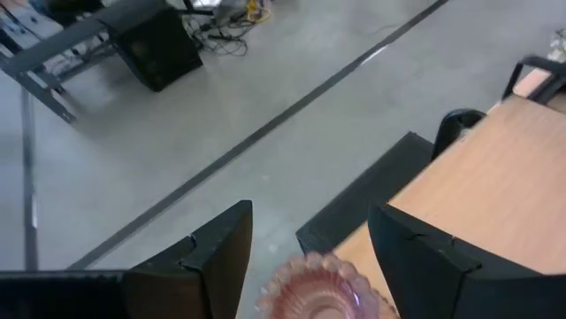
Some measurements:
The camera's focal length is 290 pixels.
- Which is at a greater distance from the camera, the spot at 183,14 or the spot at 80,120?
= spot at 183,14
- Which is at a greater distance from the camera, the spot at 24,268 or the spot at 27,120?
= spot at 27,120
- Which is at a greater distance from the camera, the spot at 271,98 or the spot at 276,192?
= spot at 271,98
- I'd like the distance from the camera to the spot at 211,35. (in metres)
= 2.61
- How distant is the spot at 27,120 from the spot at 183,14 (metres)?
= 1.69
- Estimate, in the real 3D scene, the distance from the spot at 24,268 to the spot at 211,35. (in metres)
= 2.18
